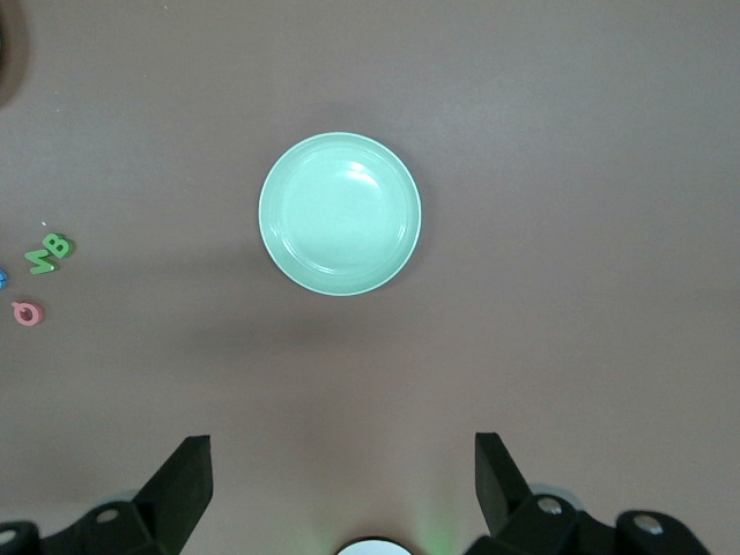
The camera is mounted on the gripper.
Operator: Hey, is the hand aimed at the green plate seen at (340,205) to within about 5 centimeters? Answer in JSON.
Robot: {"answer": false}
Operator: Find the distance between the green plate seen at (340,205) and the camera. Give it in cm. No need to be exact. Answer in JSON.
Robot: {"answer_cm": 56}
